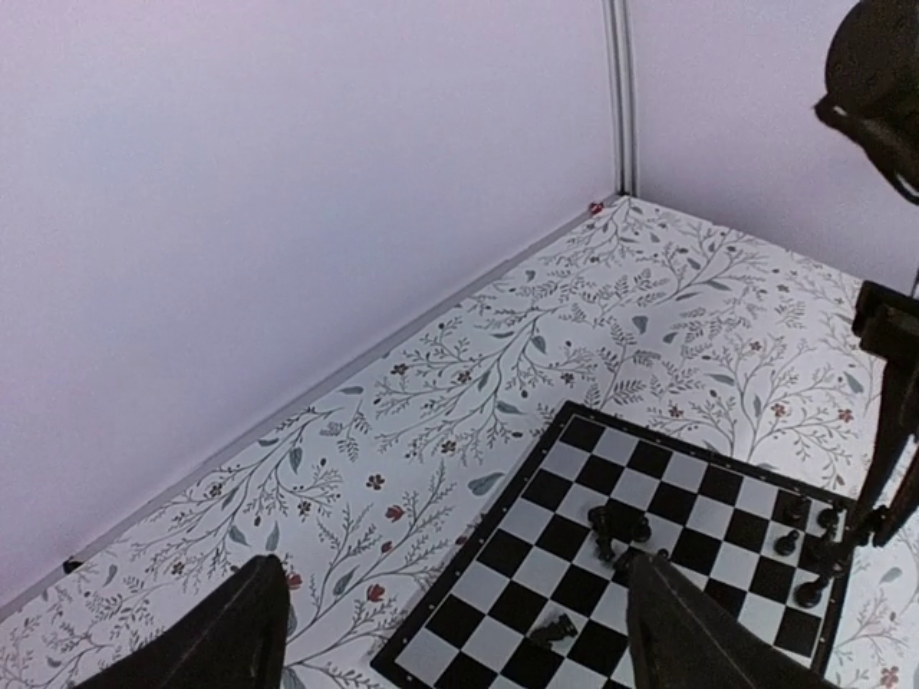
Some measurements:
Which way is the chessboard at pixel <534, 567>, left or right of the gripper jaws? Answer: right
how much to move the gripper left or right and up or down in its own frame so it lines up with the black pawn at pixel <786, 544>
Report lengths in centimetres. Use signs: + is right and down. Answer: (+23.7, +16.6)
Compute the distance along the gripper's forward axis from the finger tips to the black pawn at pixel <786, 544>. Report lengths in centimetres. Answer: 12.4
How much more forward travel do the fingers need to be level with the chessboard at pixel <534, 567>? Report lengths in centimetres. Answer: 15.8
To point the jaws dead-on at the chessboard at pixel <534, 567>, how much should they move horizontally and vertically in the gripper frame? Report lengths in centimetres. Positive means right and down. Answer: (+5.6, +20.0)
